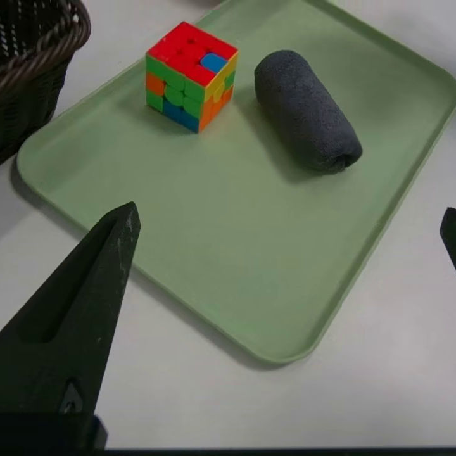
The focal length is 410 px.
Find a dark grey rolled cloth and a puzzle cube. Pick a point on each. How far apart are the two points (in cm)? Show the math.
Dark grey rolled cloth: at (307, 111), depth ≈ 33.5 cm
Puzzle cube: at (189, 76), depth ≈ 31.2 cm
Offset across the image ≈ 9.5 cm
Depth offset = 33.5 − 31.2 = 2.3 cm
Total distance = √(offset across the image² + depth offset²) = √(9.5² + 2.3²) = 9.8 cm
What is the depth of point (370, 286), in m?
0.321
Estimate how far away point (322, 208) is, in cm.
34.6
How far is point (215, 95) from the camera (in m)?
0.343
